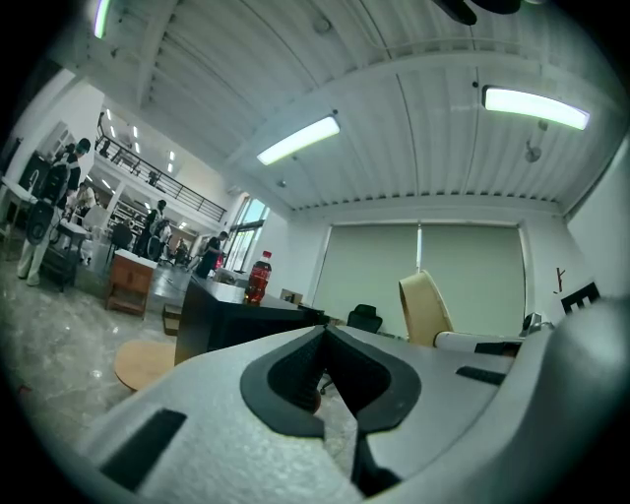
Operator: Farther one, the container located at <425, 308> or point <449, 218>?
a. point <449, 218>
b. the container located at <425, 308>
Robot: a
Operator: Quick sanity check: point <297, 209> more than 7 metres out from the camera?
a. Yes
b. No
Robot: b
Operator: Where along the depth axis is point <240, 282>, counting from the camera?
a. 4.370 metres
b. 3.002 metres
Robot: b
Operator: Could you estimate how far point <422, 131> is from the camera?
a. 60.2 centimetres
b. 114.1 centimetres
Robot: b
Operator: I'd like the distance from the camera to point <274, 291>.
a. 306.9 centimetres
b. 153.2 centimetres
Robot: a
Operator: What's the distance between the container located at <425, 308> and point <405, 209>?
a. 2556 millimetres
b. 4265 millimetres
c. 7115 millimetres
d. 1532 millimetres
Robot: a
